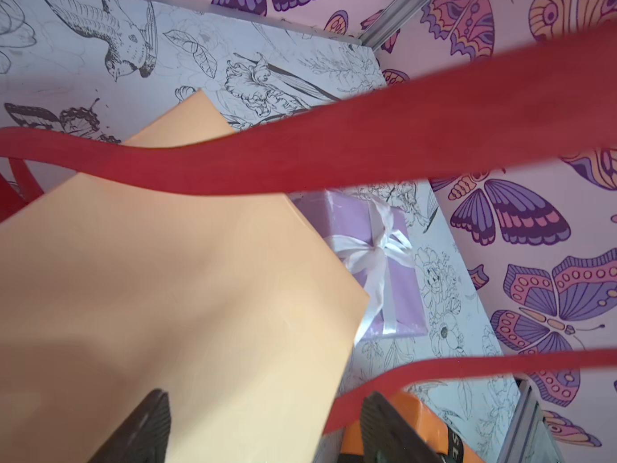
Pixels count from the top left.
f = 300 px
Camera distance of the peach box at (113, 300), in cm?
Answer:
roughly 10.5 cm
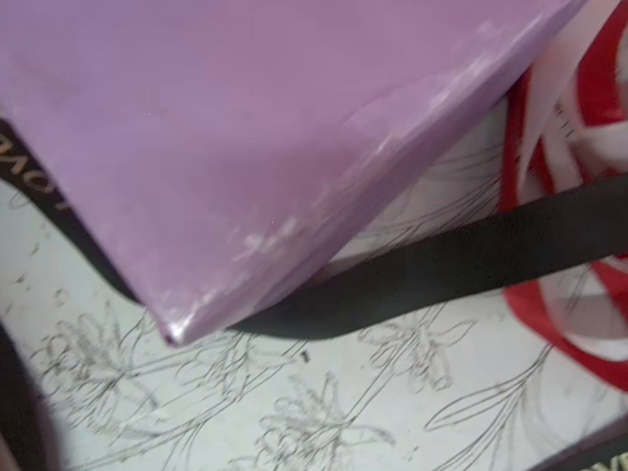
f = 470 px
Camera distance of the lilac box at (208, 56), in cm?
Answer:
roughly 12.2 cm
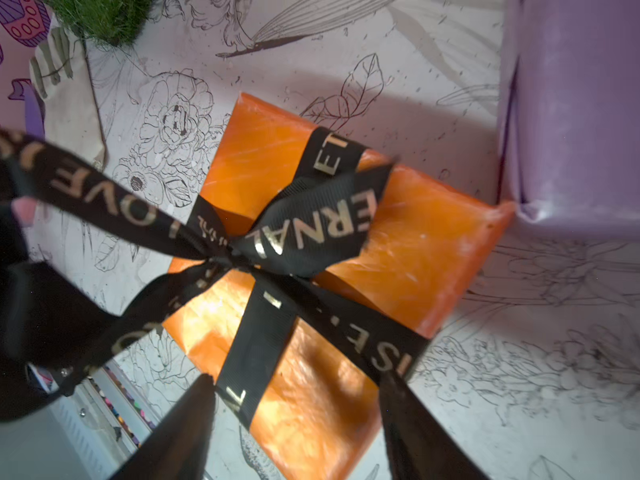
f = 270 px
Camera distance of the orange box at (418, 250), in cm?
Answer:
roughly 10.1 cm
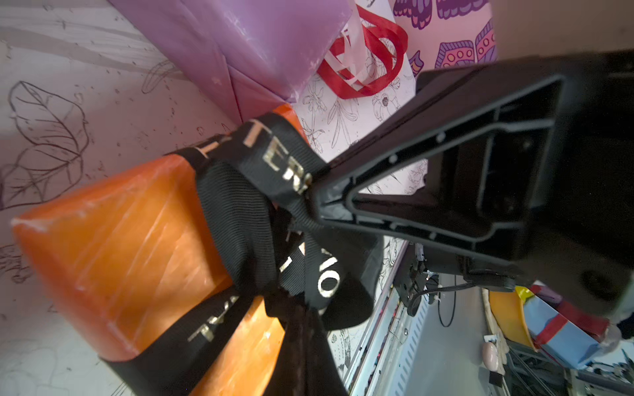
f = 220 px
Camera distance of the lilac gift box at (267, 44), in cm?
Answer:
roughly 13.8 cm
